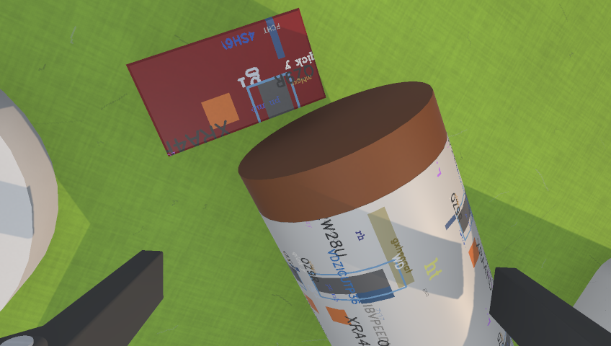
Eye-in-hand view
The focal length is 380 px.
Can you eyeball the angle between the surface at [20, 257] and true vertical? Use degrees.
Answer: 90 degrees.
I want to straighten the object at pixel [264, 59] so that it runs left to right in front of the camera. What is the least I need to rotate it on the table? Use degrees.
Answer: 19 degrees.
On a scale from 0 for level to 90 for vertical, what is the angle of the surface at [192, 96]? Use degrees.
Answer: 0 degrees.
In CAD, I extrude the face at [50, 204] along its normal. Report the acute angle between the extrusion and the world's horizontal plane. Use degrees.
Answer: 0 degrees.
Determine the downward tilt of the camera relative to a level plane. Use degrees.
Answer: 69 degrees.
